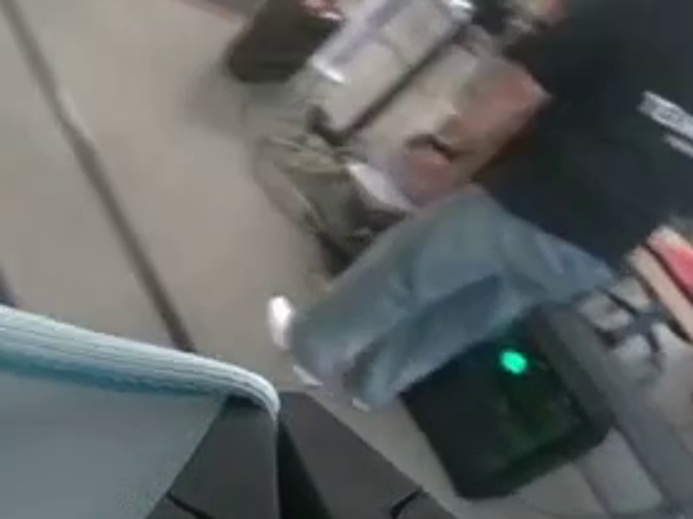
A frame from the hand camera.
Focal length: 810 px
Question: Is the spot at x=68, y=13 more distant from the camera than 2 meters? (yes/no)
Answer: yes

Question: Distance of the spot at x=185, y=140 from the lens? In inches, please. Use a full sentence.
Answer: The spot at x=185, y=140 lies at roughly 112.1 inches from the camera.

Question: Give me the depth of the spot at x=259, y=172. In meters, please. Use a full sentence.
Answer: The estimated depth of the spot at x=259, y=172 from the camera is 3.130 meters.

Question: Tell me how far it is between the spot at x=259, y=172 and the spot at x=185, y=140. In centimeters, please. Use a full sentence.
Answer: The actual distance between the spot at x=259, y=172 and the spot at x=185, y=140 is close to 38.0 centimeters.

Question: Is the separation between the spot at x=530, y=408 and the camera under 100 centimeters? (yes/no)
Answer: no

